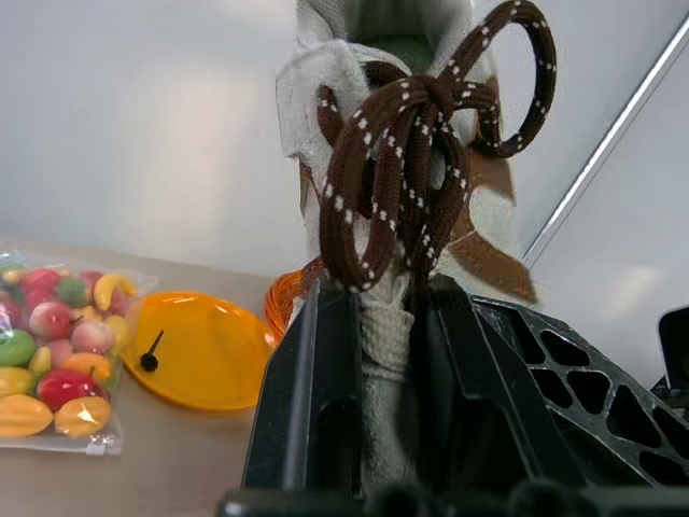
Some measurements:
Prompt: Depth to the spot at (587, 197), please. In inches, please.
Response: around 35.9 inches

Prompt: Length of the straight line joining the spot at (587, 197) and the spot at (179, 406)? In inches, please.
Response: around 35.7 inches

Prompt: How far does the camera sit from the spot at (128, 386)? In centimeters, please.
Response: around 37.5 centimeters

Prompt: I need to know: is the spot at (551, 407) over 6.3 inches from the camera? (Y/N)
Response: N

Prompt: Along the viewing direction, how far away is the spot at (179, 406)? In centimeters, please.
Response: around 37.7 centimeters

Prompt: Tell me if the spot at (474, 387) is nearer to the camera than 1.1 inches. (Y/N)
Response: N

